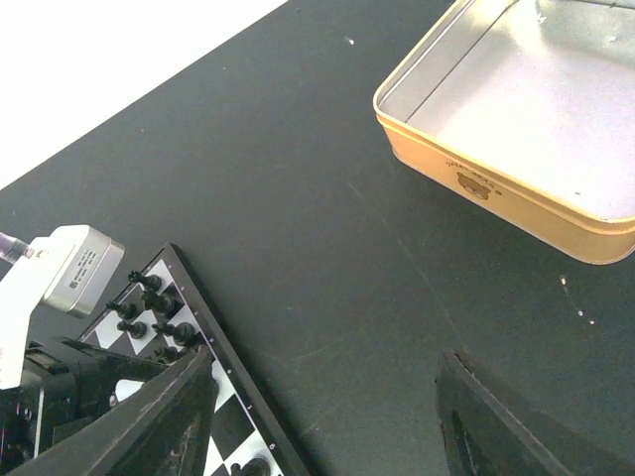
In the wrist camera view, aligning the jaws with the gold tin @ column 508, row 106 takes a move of 0.141 m to the right and 0.034 m up.
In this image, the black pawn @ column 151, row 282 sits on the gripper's left.
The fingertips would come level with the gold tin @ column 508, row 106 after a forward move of 0.238 m.
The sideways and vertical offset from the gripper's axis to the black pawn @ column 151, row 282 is 0.154 m to the left and 0.117 m down.
